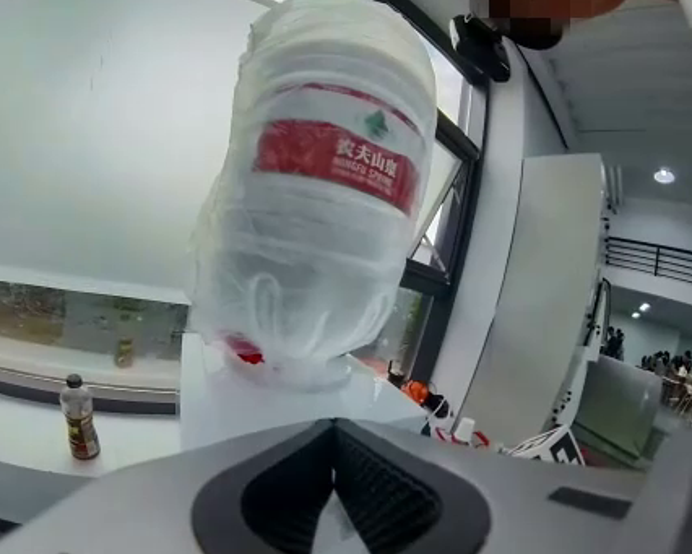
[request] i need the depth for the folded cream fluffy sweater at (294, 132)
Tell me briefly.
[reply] No folded cream fluffy sweater in view, so I can't say.
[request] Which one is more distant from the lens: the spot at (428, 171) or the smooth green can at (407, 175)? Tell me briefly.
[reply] I can't spot any smooth green can.
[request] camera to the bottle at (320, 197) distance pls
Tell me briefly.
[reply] About 0.211 m.
